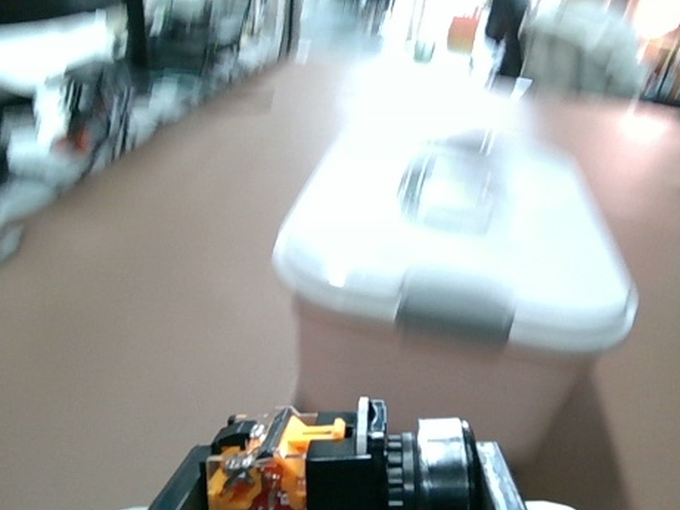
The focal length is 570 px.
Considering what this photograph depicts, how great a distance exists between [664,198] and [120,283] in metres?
0.887

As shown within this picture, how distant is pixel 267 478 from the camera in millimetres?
132

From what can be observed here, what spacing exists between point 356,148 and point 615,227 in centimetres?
49.9

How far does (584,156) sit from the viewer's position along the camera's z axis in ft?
3.711

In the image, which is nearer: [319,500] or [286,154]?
[319,500]

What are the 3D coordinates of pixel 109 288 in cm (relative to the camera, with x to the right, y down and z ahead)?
(-22.3, 3.2, 57.4)

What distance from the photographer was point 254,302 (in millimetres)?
577

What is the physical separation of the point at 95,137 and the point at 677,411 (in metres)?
0.837

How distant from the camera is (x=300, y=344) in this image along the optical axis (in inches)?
15.37

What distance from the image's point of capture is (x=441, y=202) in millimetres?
445

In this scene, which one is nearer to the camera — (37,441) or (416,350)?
(416,350)

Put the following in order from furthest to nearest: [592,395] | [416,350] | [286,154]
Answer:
[286,154], [592,395], [416,350]

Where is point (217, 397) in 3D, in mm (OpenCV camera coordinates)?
(-96, 112, 460)

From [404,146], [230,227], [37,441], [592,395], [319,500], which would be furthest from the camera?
[230,227]

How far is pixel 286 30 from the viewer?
159.4 cm

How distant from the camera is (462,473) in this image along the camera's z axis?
130 millimetres

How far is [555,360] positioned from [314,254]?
0.517 ft

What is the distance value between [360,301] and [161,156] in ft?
2.122

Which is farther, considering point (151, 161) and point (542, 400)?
point (151, 161)

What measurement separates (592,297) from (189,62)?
1.188 meters

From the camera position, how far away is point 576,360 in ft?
1.053

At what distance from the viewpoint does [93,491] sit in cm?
37.7

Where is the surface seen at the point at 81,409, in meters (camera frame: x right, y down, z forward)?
(-0.190, 0.114, 0.437)
